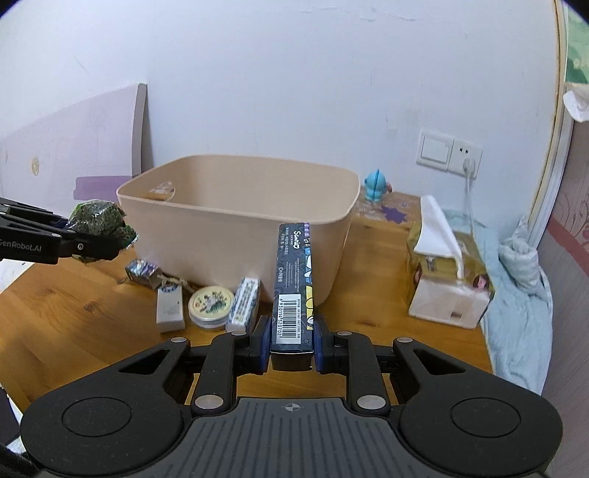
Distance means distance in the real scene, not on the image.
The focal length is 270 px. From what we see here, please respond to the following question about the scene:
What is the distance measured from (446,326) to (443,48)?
0.621 metres

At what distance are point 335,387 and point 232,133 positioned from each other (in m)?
0.682

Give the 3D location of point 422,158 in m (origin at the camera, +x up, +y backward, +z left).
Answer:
(0.256, -0.603, -0.318)

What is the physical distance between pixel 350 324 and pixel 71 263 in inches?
17.86

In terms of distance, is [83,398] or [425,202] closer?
[83,398]

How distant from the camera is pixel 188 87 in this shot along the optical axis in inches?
24.52

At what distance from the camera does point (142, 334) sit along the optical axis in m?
0.264

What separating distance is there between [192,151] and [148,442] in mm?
833

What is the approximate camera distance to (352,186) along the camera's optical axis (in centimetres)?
36.9

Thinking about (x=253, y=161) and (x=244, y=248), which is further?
(x=253, y=161)

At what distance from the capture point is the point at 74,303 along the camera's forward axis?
28.5cm

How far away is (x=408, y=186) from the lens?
0.654 meters

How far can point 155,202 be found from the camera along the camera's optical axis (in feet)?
0.846

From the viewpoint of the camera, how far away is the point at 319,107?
0.599 m

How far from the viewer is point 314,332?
0.116 meters

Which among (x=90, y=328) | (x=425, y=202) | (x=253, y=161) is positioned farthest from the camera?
(x=253, y=161)

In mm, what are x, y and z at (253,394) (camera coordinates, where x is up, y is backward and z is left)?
(-118, -221, 37)

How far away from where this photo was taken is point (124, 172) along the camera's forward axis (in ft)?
2.307

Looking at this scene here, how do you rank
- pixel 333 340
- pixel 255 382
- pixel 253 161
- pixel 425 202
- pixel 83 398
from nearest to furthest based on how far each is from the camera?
pixel 83 398
pixel 333 340
pixel 255 382
pixel 425 202
pixel 253 161

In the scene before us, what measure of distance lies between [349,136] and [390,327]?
1.657 feet

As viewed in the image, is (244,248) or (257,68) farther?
(257,68)

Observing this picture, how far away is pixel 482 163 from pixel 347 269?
1.717 feet

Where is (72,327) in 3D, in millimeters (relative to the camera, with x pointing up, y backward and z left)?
(-84, -252, 278)
